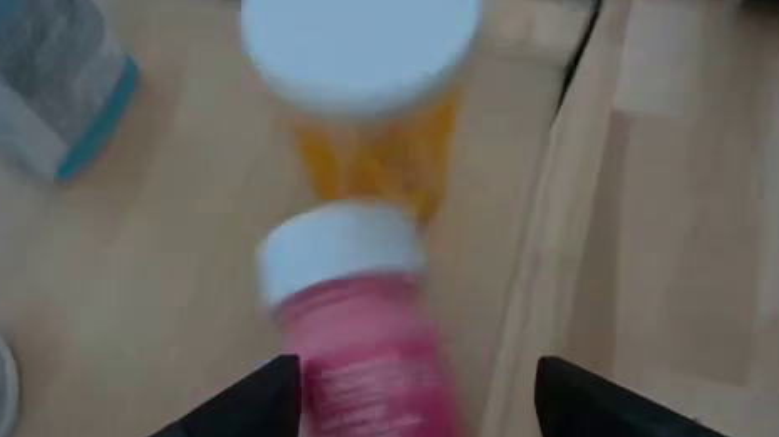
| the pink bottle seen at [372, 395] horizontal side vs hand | left |
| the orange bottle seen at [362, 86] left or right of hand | left |
